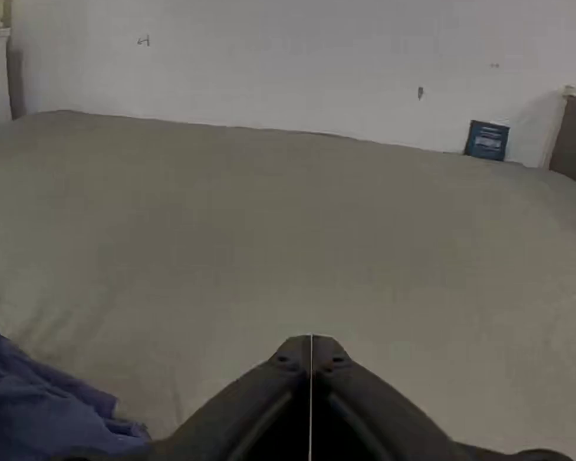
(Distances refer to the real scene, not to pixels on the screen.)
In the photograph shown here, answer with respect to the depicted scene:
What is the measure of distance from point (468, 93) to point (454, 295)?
90.9 cm

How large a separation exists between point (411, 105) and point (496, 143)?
1.263ft

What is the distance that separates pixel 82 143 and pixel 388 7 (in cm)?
100.2

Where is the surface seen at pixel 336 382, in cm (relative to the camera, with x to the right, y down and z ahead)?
(1.2, 4.0, 8.2)

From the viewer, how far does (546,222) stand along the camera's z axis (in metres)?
0.610

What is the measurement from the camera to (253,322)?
1.191 feet

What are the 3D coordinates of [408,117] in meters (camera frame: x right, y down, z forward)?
(0.416, -0.388, 1.065)

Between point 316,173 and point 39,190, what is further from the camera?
point 316,173

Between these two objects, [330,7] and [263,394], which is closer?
[263,394]

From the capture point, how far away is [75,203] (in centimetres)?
52.0

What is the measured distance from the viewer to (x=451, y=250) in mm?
510

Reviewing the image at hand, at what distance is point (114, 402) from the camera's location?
25.5cm

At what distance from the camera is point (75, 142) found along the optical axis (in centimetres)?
78.0

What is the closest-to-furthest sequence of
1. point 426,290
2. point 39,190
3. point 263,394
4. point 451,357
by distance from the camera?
point 263,394, point 451,357, point 426,290, point 39,190

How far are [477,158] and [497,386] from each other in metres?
0.954

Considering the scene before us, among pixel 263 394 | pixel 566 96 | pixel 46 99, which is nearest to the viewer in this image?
pixel 263 394

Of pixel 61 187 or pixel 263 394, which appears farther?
pixel 61 187

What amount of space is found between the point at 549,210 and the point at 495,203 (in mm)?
170

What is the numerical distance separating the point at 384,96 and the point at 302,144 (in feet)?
1.186

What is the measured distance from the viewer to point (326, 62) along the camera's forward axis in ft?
3.248

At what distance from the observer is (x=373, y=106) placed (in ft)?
3.465

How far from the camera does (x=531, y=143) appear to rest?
1060 mm

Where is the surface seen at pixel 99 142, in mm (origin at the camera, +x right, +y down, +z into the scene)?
(-510, -222, 793)
